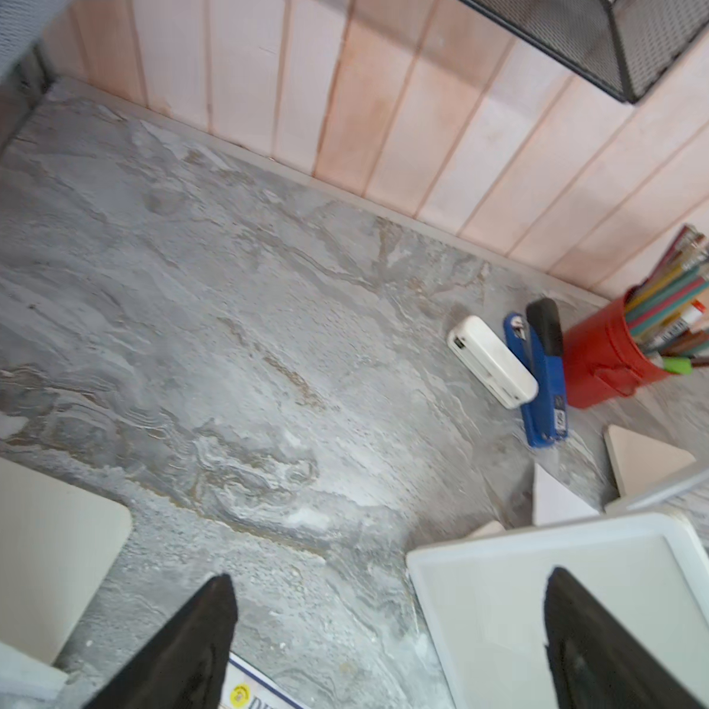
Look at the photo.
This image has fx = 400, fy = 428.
Laterally, the blue stapler at (534,338) lies away from the gripper tips by 15.9 cm to the right.
For the fingertips to be even with the blue stapler at (534,338), the arm must advance 33.3 cm.
